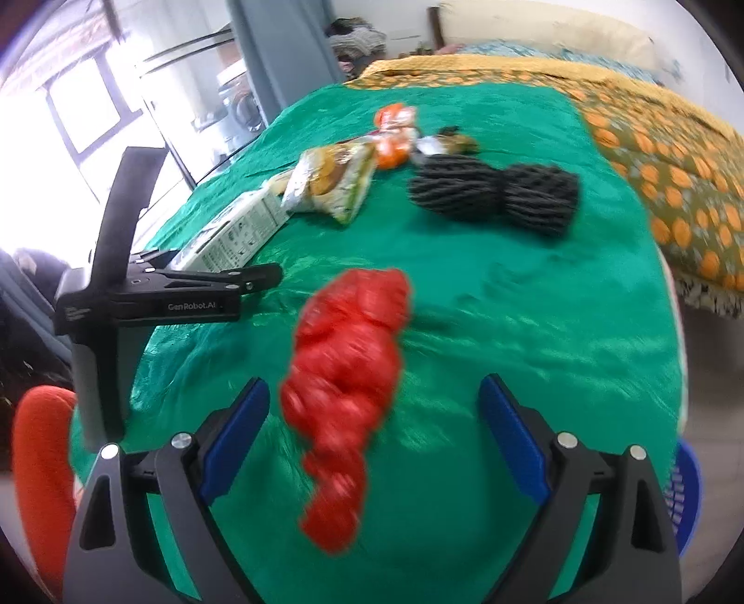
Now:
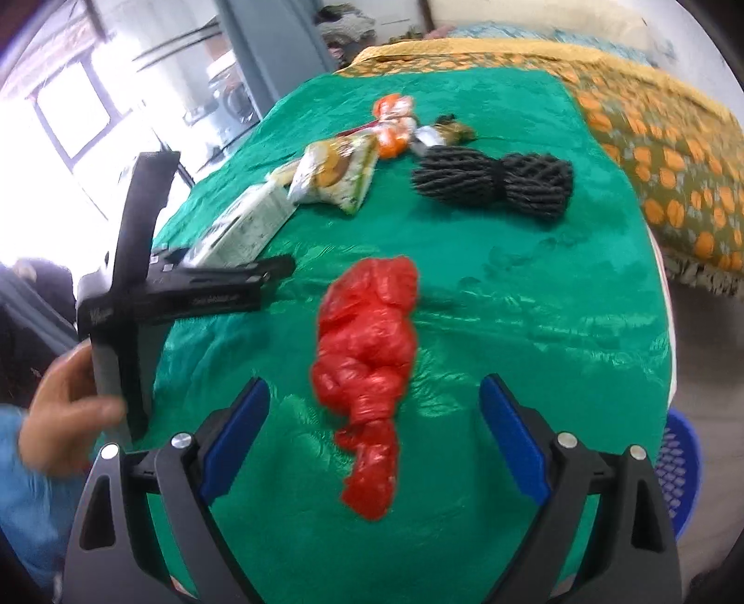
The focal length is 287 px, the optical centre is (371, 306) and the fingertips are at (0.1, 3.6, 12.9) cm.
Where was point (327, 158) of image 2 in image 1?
[323, 165]
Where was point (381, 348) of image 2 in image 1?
[358, 369]
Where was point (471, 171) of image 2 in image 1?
[472, 181]
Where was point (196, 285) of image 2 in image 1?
[172, 290]
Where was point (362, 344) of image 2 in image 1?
[337, 364]
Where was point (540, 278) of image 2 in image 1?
[543, 297]
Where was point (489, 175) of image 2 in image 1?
[490, 186]
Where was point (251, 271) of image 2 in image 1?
[233, 278]
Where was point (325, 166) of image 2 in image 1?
[320, 173]
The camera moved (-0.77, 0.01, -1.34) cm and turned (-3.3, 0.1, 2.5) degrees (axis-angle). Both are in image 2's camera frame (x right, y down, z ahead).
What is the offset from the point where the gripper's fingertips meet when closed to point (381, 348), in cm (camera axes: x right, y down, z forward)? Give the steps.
Same point in image 1: (358, 369)
Lens distortion: small
Without the rotation = (358, 369) rotated by (3.3, -0.1, -2.5) degrees = (360, 352)
Disparity in x = 360 - 381 = -21 px
Pixels from centre = 360 - 371 = -11 px
Depth = (focal length × move right - pixels from centre × move ahead) / disparity = (287 × (-0.77) - (-11) × (-1.34)) / (-21) = (-220.99 - 14.74) / (-21) = -235.73 / (-21) = 11.2 cm
Right of the camera = (x - centre x) × depth / focal length = (381 - 371) × 11.2 / 287 = 0.4 cm
Down from the camera = (y - centre y) × depth / focal length = (348 - 306) × 11.2 / 287 = 1.6 cm
Offset = (right, down, depth) - fingertips = (0.4, 1.6, 11.2) - (0.1, 3.6, 12.9) = (0.3, -2.0, -1.7) cm
Between the fingers? no
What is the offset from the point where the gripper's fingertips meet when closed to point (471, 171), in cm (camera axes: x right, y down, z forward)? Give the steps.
Same point in image 1: (472, 181)
Lens distortion: too large to triangulate
Depth by eye ≈ 17.3 cm
Right of the camera ≈ 6.9 cm
Down from the camera ≈ -9.3 cm
Offset = (right, down, depth) - fingertips = (6.9, -9.3, 17.3) - (0.1, 3.6, 12.9) = (6.8, -12.9, 4.4) cm
Between the fingers? no
